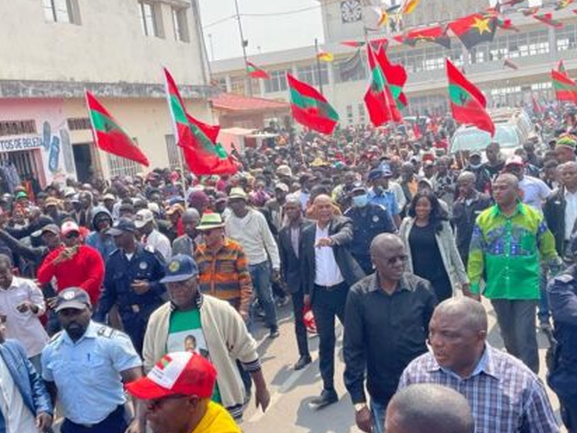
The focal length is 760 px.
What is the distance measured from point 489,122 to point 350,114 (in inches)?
1883

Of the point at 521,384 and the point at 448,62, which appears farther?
the point at 448,62

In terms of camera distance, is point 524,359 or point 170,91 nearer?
point 524,359

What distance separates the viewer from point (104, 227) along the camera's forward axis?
8.78m

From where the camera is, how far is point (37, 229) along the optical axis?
10.1 meters

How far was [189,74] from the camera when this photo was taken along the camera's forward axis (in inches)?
1069

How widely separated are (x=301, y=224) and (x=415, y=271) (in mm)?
1634

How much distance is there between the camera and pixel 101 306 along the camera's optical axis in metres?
7.15

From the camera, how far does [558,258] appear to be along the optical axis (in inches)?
249

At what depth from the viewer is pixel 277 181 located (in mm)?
14184

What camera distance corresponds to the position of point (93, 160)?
21.5 meters

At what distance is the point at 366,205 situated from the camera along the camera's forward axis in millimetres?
8027

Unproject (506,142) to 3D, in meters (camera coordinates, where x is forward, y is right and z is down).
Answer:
(18.49, 5.26, -1.79)

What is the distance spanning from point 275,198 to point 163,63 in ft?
46.6

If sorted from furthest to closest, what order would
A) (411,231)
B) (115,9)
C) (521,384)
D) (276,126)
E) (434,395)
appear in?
1. (276,126)
2. (115,9)
3. (411,231)
4. (521,384)
5. (434,395)

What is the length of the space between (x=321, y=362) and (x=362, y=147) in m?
21.8

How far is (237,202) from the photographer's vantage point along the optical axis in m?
8.90

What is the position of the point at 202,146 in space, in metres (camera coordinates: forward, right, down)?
(10.84, -1.21, -0.98)

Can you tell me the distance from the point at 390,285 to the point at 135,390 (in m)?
2.05

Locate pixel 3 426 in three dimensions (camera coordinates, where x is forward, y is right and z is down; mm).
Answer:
(4435, -1665, 1228)

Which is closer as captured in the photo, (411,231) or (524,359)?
(524,359)

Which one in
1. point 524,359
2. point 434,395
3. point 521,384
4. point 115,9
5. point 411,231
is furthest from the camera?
point 115,9

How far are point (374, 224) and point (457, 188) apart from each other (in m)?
2.18
